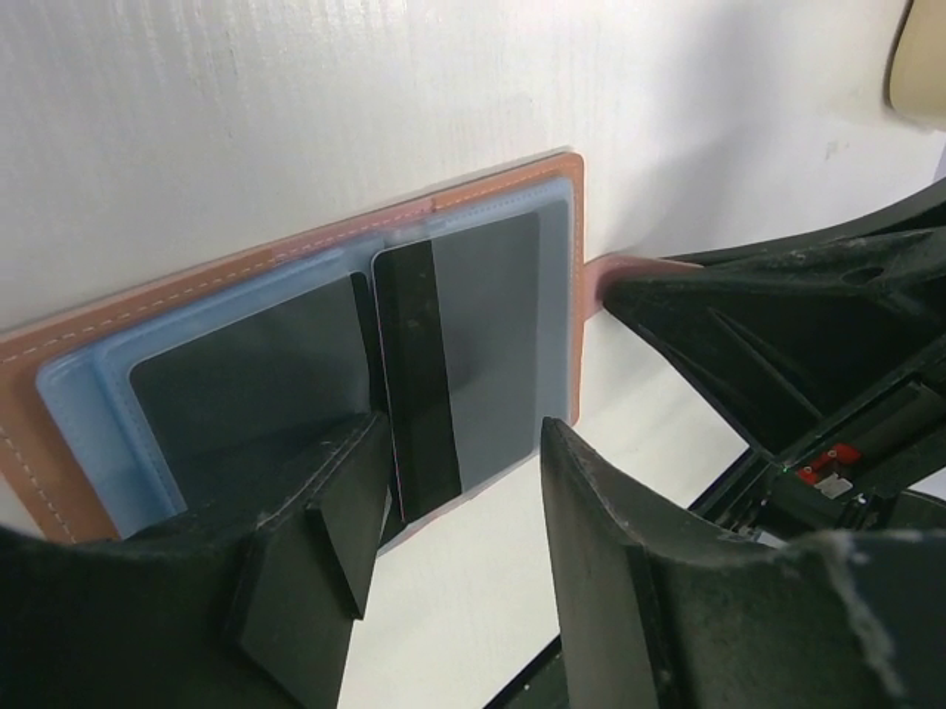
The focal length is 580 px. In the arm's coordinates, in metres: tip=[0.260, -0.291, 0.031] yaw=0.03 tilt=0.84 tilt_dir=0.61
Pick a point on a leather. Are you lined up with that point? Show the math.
Leather: at (40, 468)
Where the gripper would land, going straight down: (420, 397)
Error right in the picture ≈ -0.085 m
Error up in the picture ≈ 0.018 m, ignoring height (the point only appears below the landing spot because of the viewpoint)
Picture right, in the arm's axes = (cos(yaw), sin(yaw)) = (cos(0.03), sin(0.03)) = (1.000, 0.030)
Picture up, in the arm's axes = (-sin(yaw), cos(yaw)) = (-0.030, 1.000)
Move = error right × picture right + error up × picture up = -0.085 × (1.000, 0.030) + 0.018 × (-0.030, 1.000) = (-0.086, 0.015) m
New position = tip + move = (0.260, -0.291) + (-0.086, 0.015) = (0.174, -0.276) m
Distance to move = √((-0.086)² + 0.015²) = 0.087 m
Lined up (within 0.02 m)? 0.087 ≥ 0.02, so no
